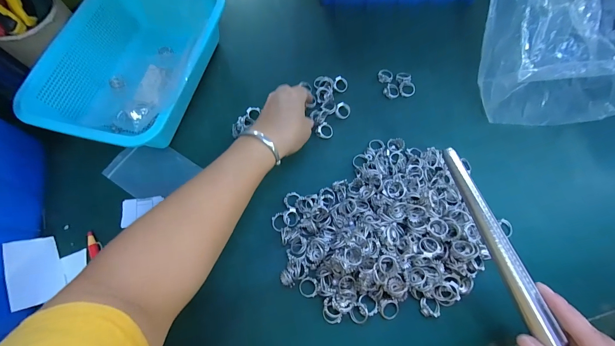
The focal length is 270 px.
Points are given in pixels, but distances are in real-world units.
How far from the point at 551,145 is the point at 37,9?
2.318 feet

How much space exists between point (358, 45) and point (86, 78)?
412mm

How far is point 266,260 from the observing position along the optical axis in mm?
318

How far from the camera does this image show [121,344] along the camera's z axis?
0.16m

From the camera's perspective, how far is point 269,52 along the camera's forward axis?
43.9 centimetres

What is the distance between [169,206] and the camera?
231 millimetres

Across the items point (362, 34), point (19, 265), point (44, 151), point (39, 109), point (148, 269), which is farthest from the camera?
point (362, 34)

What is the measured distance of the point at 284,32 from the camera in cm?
45.7

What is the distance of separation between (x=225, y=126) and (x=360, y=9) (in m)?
0.32

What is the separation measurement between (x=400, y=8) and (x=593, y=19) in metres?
0.28

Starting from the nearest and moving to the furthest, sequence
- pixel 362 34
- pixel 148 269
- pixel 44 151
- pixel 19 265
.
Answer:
pixel 148 269
pixel 19 265
pixel 44 151
pixel 362 34

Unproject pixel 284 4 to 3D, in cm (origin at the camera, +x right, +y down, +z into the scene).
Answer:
(-4.2, -30.8, 48.7)

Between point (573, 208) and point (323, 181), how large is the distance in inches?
13.05

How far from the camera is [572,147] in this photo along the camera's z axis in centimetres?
36.8

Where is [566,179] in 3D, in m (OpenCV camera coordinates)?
(0.349, 0.009, 0.361)

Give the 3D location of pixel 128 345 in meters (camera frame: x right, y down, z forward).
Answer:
(-0.110, 0.106, 0.165)

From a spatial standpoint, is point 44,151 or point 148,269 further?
point 44,151

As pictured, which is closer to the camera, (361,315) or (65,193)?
(361,315)

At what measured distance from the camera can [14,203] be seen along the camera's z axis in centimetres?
31.2

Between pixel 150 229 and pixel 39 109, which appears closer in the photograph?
pixel 150 229

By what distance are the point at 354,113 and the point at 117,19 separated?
0.38m

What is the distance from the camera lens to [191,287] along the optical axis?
0.23 m

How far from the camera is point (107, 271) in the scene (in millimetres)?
194
